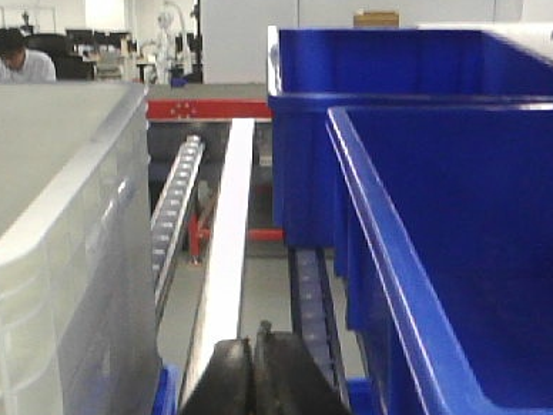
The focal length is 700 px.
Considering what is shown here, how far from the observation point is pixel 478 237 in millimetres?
733

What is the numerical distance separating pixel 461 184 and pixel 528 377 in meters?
0.244

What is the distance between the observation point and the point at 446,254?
714mm

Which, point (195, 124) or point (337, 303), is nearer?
point (337, 303)

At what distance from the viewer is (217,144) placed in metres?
1.349

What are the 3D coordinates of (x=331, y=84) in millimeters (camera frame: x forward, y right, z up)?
(1129, 88, 197)

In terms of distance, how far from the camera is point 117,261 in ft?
1.314

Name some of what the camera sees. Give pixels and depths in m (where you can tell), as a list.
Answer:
- pale rail (225,237): 0.756 m
- person (16,53)

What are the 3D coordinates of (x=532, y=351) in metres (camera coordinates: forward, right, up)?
(0.554, 0.198, -0.112)

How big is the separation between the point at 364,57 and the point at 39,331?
93.2cm

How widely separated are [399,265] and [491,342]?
11.40 inches

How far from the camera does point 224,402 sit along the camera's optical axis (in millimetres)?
70

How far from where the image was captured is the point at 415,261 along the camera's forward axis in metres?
0.321

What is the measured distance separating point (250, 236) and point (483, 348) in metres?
0.285

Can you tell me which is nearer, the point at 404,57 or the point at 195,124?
the point at 404,57

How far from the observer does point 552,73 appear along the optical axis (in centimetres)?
92.6

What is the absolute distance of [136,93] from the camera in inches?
18.57

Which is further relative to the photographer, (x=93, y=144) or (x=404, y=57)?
(x=404, y=57)
